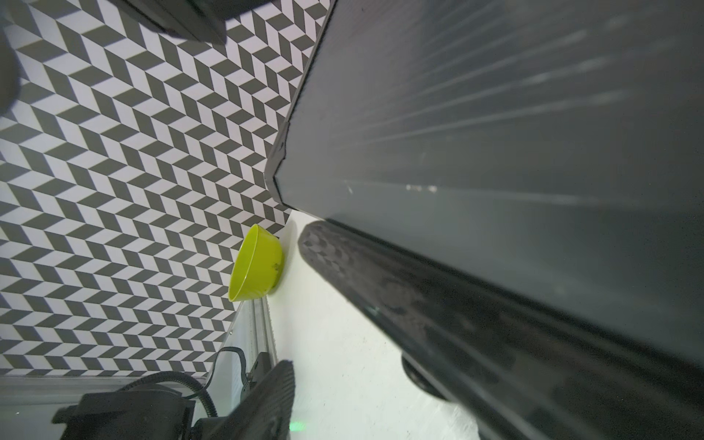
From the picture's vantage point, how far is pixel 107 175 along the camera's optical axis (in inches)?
14.28

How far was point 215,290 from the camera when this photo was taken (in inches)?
19.66

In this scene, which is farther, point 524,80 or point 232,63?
point 232,63

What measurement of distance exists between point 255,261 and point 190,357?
36.7cm

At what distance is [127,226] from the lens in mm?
398

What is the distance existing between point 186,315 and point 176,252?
0.439 feet

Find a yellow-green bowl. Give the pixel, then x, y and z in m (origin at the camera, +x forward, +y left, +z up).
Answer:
[257, 265], at (0.343, 0.141, -0.051)

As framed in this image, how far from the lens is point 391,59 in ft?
0.23

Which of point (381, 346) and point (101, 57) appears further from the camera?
point (101, 57)

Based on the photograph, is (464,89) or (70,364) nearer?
(464,89)

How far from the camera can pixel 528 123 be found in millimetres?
37

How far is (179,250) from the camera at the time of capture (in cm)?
44.4

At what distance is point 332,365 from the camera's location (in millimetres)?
217

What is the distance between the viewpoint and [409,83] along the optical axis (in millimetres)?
60

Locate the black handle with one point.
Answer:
(438, 316)

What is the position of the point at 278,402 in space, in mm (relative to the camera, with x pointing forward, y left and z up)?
(86, 28, -58)

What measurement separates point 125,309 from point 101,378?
0.15 meters

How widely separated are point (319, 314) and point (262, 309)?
0.19 m

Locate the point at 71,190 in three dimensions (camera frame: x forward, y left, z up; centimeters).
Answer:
(35.3, 41.2, 4.8)
